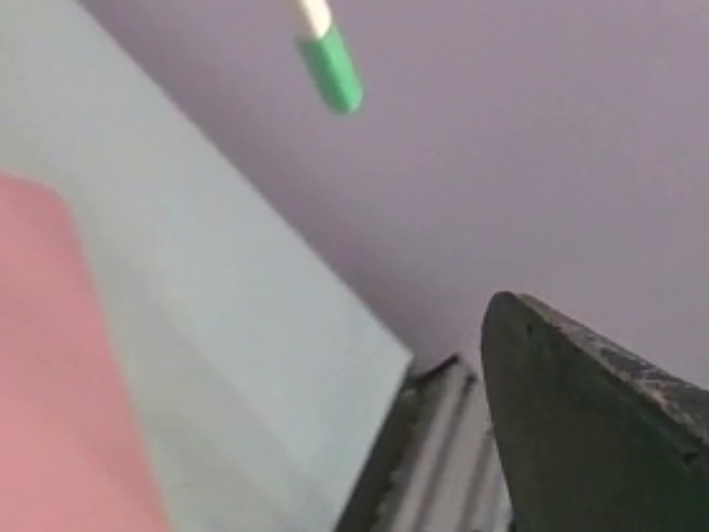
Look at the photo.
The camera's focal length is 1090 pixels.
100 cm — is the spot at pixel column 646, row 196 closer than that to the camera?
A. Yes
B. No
A
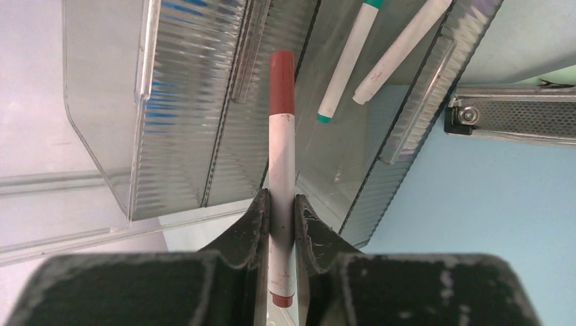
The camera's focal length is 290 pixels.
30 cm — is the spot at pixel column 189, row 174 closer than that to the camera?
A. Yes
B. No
A
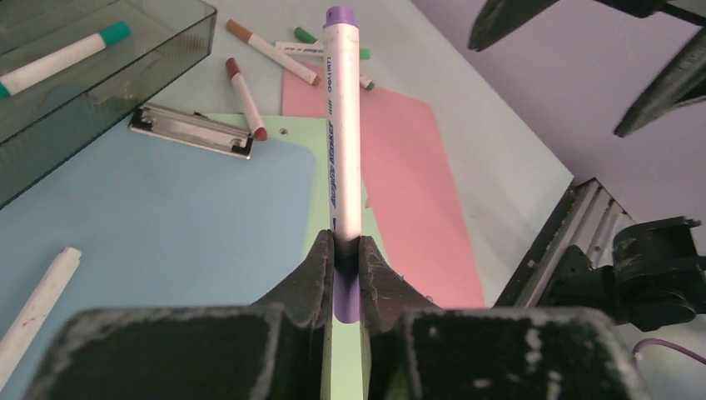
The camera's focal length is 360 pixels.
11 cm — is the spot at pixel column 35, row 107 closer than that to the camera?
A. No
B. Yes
A
